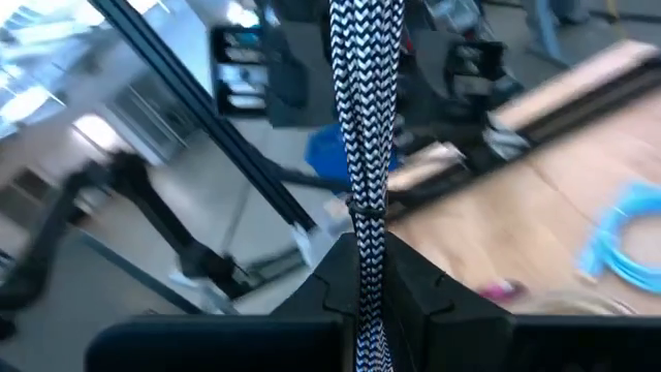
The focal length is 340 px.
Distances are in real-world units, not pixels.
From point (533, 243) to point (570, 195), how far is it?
0.100 m

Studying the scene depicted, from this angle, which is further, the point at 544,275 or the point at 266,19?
the point at 544,275

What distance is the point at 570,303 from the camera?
0.389 meters

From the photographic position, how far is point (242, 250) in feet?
9.079

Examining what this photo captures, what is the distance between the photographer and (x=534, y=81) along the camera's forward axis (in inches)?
86.70

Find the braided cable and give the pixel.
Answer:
(362, 271)

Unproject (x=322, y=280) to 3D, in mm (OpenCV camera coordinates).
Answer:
(-2, 19, 71)

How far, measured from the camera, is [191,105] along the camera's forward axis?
539mm

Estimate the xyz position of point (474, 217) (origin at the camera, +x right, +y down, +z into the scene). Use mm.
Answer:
(245, 50, 574)

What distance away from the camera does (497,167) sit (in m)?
0.623

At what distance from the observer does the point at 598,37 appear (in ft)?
7.194

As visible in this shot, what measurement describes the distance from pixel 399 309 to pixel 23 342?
149.5 centimetres

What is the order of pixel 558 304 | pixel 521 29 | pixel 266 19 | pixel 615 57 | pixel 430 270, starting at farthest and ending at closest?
pixel 521 29 > pixel 615 57 > pixel 558 304 > pixel 266 19 > pixel 430 270

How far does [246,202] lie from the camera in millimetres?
3500

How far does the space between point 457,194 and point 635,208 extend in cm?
26.4

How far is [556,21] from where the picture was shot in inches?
99.90

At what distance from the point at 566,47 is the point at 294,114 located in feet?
9.356

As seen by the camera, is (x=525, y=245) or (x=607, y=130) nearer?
(x=525, y=245)
